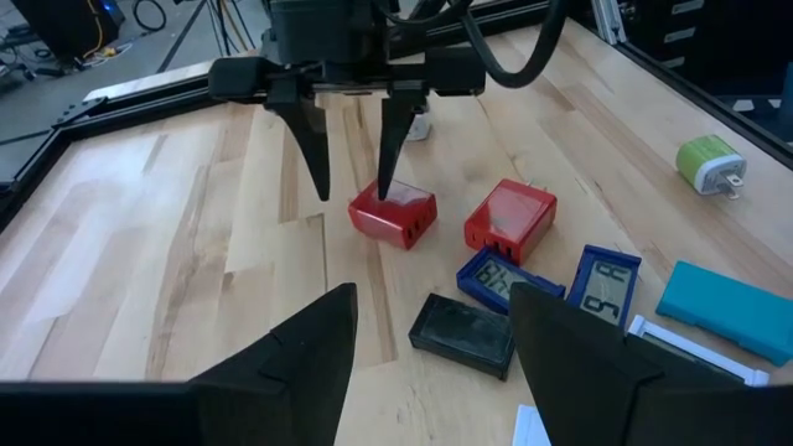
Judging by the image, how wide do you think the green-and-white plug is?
1.7 in

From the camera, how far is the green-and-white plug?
11.1 in

